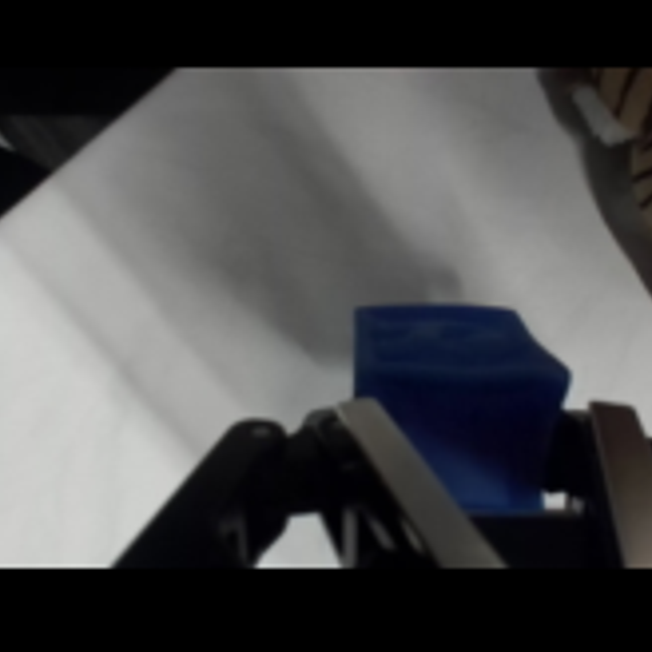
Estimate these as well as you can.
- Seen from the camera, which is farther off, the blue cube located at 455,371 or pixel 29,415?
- That's pixel 29,415.
